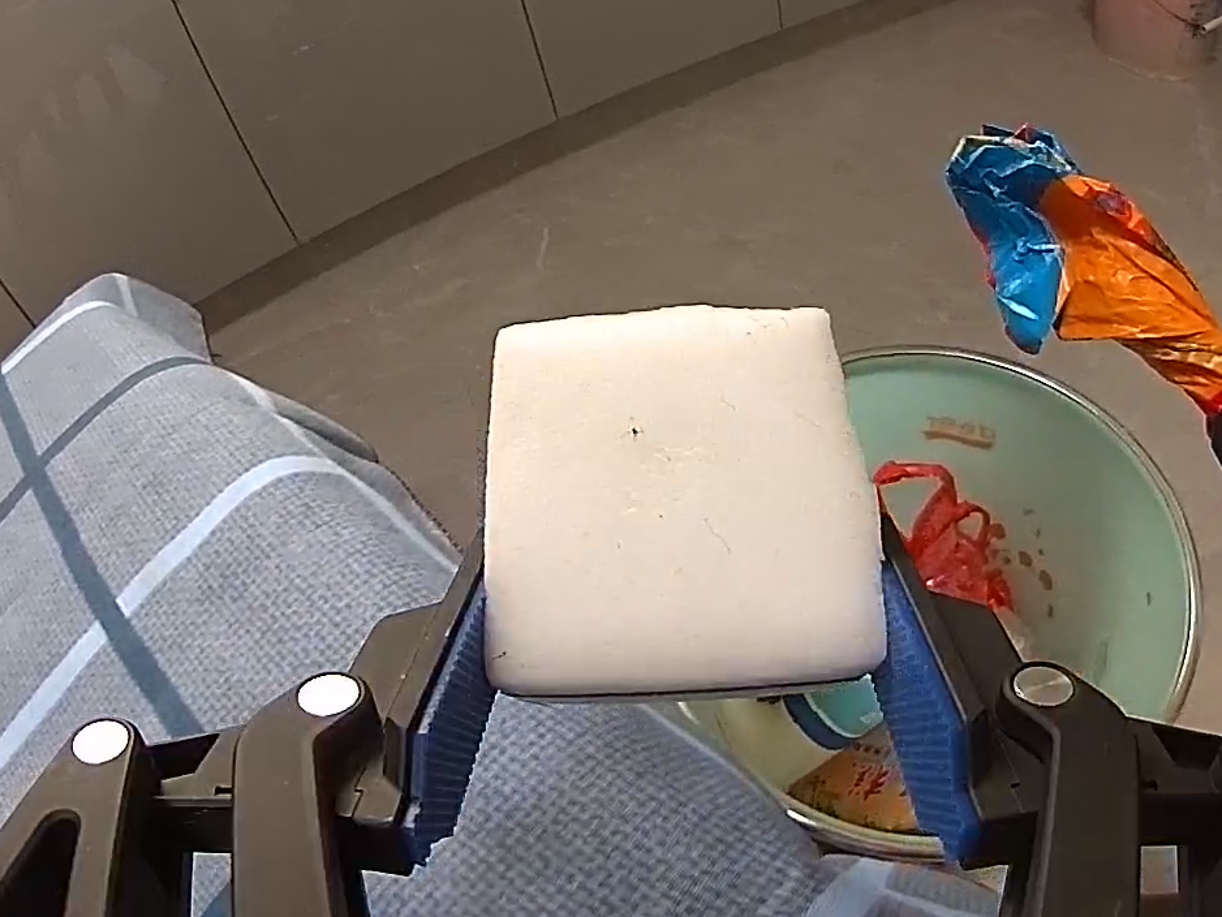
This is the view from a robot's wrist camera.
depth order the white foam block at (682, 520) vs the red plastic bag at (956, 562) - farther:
The red plastic bag.
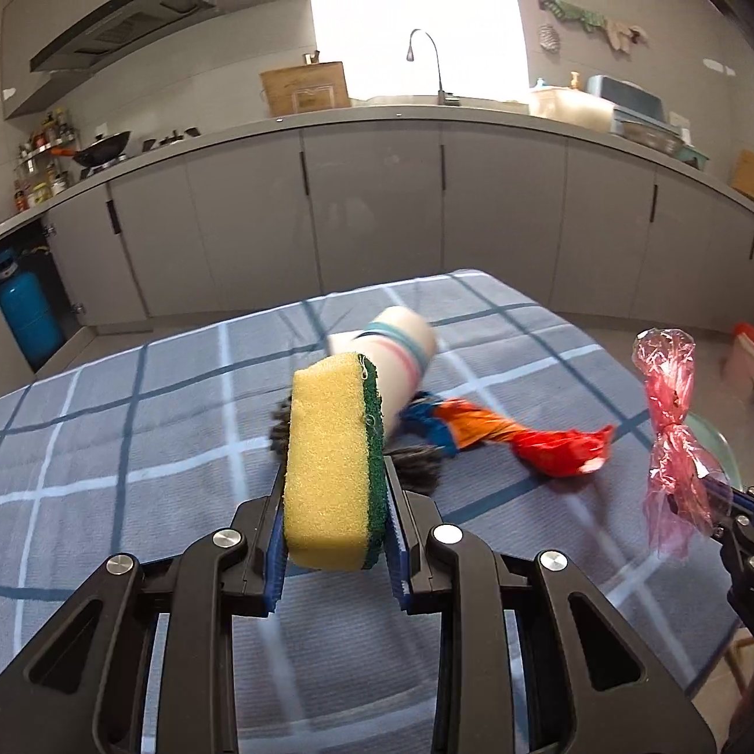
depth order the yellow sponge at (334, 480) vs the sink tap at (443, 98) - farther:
The sink tap.
